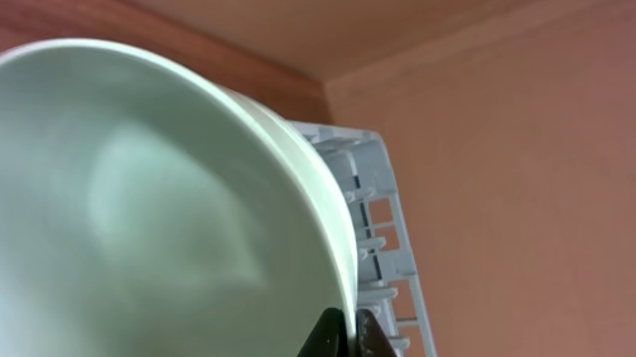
* **pixel (x=242, y=305) distance to camera:** 146 mm
* **foreground pick, pixel (x=56, y=351) vs pixel (x=275, y=52):** pixel (x=56, y=351)
* **sensor-to-pixel (x=562, y=78) distance:** 452 mm
* **real distance pixel (x=545, y=278) to pixel (x=275, y=52):** 406 mm
* **pixel (x=608, y=53) distance to camera:** 430 mm
* **pixel (x=545, y=278) observed depth:** 455 mm
* **pixel (x=608, y=53)–pixel (x=270, y=341) distance:** 485 mm
